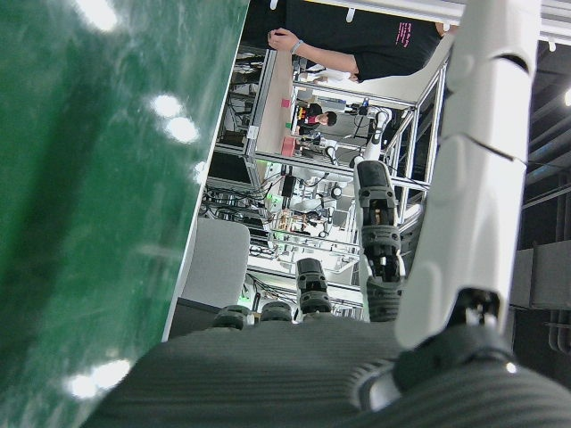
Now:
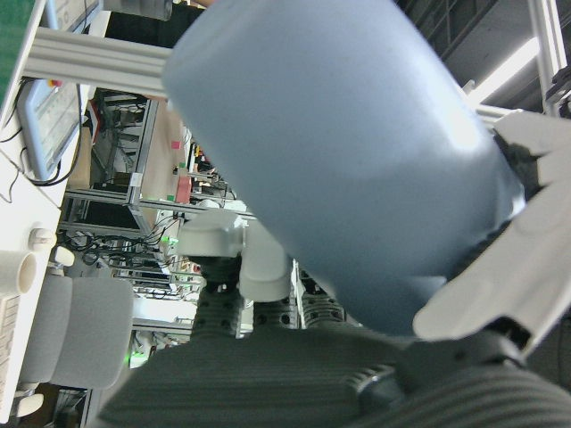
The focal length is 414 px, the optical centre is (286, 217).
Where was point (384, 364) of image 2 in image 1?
on the gripper
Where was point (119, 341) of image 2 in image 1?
[235, 281]
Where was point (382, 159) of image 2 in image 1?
out of view
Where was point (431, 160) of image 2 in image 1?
out of view
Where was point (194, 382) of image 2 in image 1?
on the gripper
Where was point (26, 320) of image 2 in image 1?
hidden
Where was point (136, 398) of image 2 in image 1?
on the gripper
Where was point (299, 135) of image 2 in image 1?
out of view
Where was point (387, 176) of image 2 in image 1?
out of view
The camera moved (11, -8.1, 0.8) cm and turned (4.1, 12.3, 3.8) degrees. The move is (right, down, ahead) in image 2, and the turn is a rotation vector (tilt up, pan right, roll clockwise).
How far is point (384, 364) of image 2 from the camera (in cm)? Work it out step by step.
Match in image 1: it moves with the camera, so can't triangulate
Depth ≈ 9.9 cm
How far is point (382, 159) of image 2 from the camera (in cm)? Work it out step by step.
Match in image 1: out of view, so can't triangulate
Depth ≈ 10.9 cm
